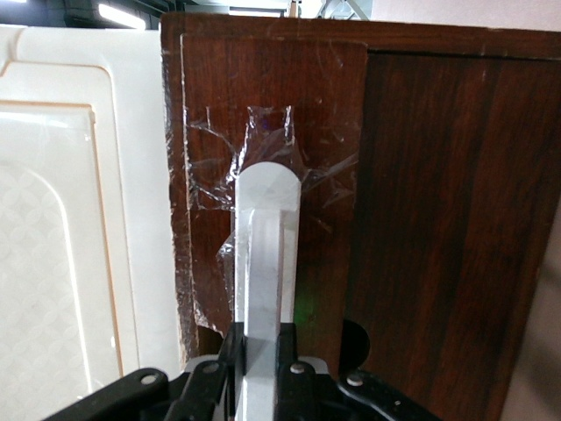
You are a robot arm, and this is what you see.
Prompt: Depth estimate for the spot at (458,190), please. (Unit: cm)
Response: 18.2 centimetres

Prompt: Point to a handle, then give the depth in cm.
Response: (266,255), 13.5 centimetres

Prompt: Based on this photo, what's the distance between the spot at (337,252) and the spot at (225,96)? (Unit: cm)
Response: 9.3 centimetres

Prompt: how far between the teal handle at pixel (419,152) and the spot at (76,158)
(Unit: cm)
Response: This image doesn't seem to have a teal handle in it.

